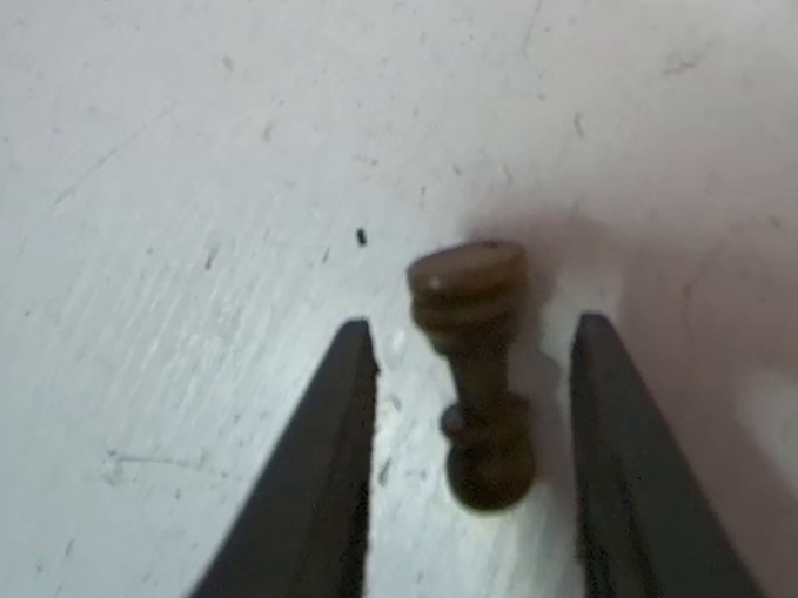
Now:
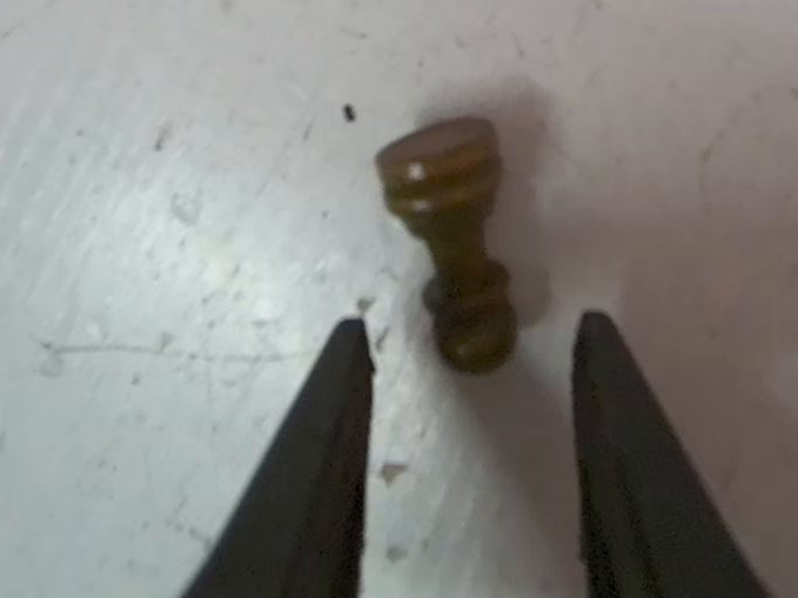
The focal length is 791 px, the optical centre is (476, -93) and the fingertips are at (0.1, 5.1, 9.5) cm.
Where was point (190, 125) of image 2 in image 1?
[233, 246]
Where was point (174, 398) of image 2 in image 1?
[208, 516]
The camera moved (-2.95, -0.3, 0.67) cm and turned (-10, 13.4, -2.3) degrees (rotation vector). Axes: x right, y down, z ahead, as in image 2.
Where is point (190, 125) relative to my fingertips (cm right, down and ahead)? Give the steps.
In image 1: (233, 246)
Lens distortion: small
Without the rotation = (233, 246) rotated by (10, -13.4, 2.3) degrees = (21, 105)
Disparity in x = 21 - 190 = -169 px
Pixels from centre = 21 - 476 = -455 px
Depth = (focal length * move right - pixels from centre * move ahead) / disparity = (791 * (-2.95) - (-455) * 0.67) / (-169) = (-2333.45 - (-304.85)) / (-169) = -2028.6 / (-169) = 12.0 cm
Right of the camera ≈ -4.3 cm
Down from the camera ≈ 3.1 cm
From the fingertips = (right, down, depth) - fingertips = (-4.3, 3.1, 12.0) - (0.1, 5.1, 9.5) = (-4.4, -2.0, 2.5) cm
Is that point where the fingertips would close? no
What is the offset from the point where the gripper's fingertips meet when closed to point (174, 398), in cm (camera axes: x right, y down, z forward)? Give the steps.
In image 1: (208, 516)
Lens distortion: small
Without the rotation = (208, 516) rotated by (10, -13.4, 2.3) degrees = (3, 358)
Disparity in x = 3 - 174 = -171 px
Pixels from centre = 3 - 476 = -473 px
Depth = (focal length * move right - pixels from centre * move ahead) / disparity = (791 * (-2.95) - (-473) * 0.67) / (-171) = (-2333.45 - (-316.91)) / (-171) = -2016.54 / (-171) = 11.8 cm
Right of the camera ≈ -4.5 cm
Down from the camera ≈ 6.9 cm
From the fingertips = (right, down, depth) - fingertips = (-4.5, 6.9, 11.8) - (0.1, 5.1, 9.5) = (-4.6, 1.8, 2.3) cm
Is that point where the fingertips would close? no
